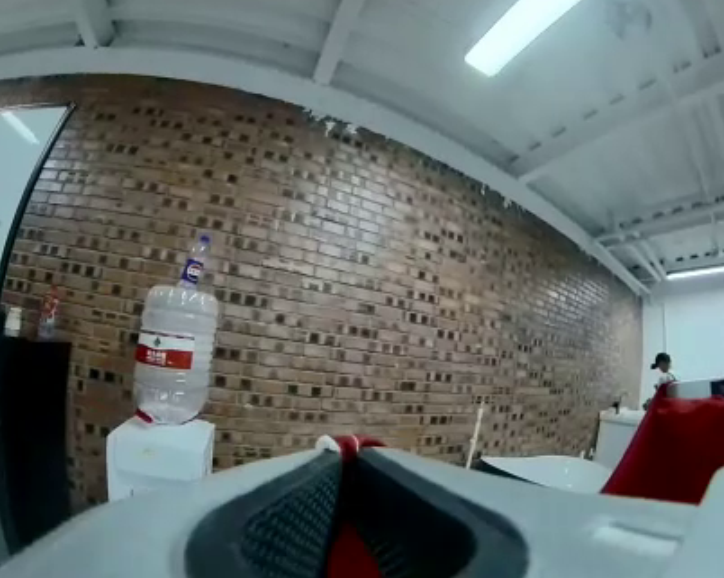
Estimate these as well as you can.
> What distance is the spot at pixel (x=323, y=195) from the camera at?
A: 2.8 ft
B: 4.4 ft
B
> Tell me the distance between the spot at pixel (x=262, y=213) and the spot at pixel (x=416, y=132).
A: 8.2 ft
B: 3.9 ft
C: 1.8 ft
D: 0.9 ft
B
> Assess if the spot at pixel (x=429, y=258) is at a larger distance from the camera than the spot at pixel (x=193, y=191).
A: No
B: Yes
B
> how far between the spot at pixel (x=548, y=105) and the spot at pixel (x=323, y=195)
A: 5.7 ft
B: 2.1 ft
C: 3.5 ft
A
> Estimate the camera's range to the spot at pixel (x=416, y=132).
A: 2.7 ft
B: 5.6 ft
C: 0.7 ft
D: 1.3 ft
B
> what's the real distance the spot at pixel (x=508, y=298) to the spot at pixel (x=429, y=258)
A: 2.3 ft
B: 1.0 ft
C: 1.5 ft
A
